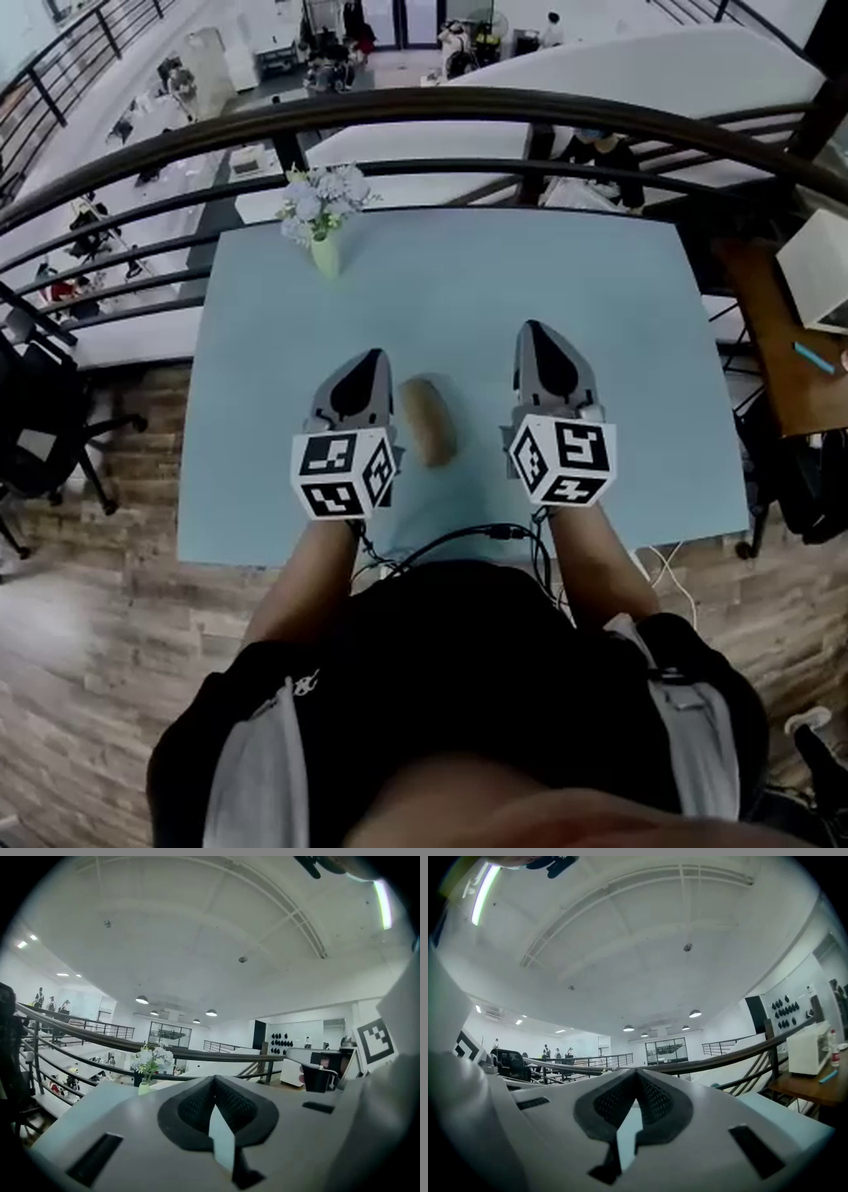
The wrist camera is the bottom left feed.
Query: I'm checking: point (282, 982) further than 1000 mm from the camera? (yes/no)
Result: Yes
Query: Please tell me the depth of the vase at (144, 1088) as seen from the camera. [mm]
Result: 336 mm
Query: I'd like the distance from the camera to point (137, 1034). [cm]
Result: 566.3 cm
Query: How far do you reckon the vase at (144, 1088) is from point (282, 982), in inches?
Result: 149.1 in
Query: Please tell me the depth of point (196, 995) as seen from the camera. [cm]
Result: 446.8 cm
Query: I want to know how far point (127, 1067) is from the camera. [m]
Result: 5.126 m
